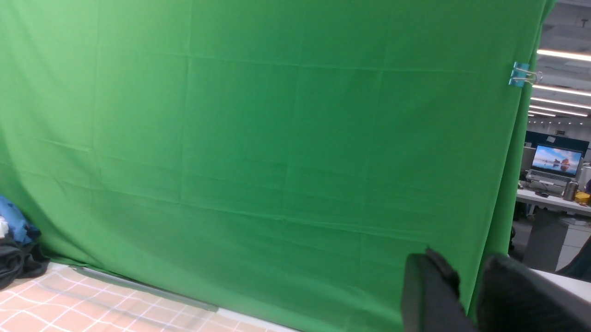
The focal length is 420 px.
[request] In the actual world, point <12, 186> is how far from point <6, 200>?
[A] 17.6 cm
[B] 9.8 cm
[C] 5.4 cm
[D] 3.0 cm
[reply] D
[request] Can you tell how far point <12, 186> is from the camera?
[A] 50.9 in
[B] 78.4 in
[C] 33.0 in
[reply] C
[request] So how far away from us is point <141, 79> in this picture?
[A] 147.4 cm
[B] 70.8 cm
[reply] B
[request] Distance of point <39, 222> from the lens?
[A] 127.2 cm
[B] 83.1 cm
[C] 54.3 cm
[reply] B
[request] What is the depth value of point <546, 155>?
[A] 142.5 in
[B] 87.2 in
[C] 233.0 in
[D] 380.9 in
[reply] A
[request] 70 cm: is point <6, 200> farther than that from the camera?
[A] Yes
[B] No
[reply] A
